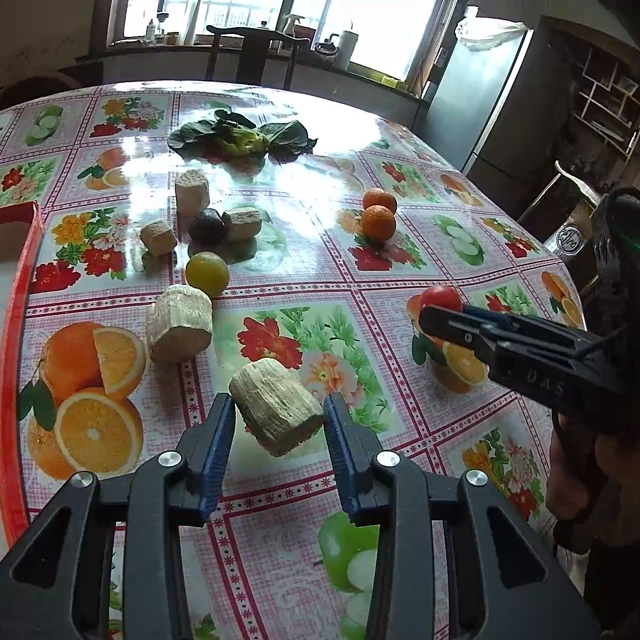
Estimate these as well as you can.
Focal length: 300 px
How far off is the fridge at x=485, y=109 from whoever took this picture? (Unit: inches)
Around 35.2 in.
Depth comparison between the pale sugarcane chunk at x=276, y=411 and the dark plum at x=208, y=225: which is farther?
The more distant is the dark plum.
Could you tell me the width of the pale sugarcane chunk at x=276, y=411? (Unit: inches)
roughly 1.1 in
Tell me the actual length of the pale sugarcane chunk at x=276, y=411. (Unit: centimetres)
Roughly 3.8 cm at its longest.
